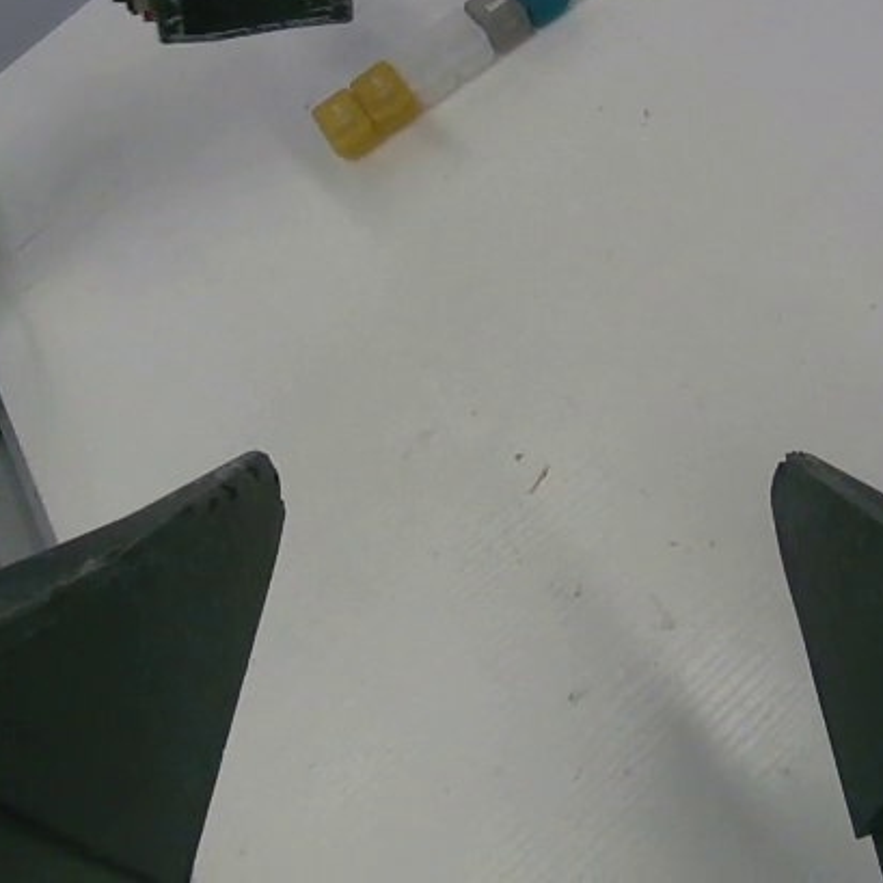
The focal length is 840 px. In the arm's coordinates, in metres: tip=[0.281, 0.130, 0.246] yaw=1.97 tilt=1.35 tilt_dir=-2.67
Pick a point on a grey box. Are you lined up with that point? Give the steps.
Grey box: pixel (497, 9)
Where the gripper would land if lowered vertically: (698, 649)
Offset right in the picture: about -0.087 m
Offset up in the picture: about 0.374 m
Picture right, in the arm's axes = (cos(yaw), sin(yaw)) = (cos(1.97), sin(1.97)) = (-0.389, 0.921)
Picture up, in the arm's axes = (-sin(yaw), cos(yaw)) = (-0.921, -0.389)
Move = offset right * picture right + offset up * picture up = -0.087 * (-0.389, 0.921) + 0.374 * (-0.921, -0.389) = (-0.311, -0.226) m
New position = tip + move = (0.281, 0.130) + (-0.311, -0.226) = (-0.030, -0.096) m
Distance to move = sqrt((-0.311)^2 + (-0.226)^2) = 0.384 m
Lined up (within 0.02 m)? 0.384 >= 0.02, so no
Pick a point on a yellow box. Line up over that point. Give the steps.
Yellow box: pixel (348, 128)
Where the gripper would land if lowered vertically: (698, 649)
Offset right in the picture: about -0.182 m
Offset up in the picture: about 0.306 m
Picture right, in the arm's axes = (cos(yaw), sin(yaw)) = (cos(1.97), sin(1.97)) = (-0.389, 0.921)
Picture up, in the arm's axes = (-sin(yaw), cos(yaw)) = (-0.921, -0.389)
Move = offset right * picture right + offset up * picture up = -0.182 * (-0.389, 0.921) + 0.306 * (-0.921, -0.389) = (-0.211, -0.287) m
New position = tip + move = (0.281, 0.130) + (-0.211, -0.287) = (0.070, -0.157) m
Distance to move = sqrt((-0.211)^2 + (-0.287)^2) = 0.356 m
Already lined up (within 0.02 m)? 0.356 >= 0.02, so no
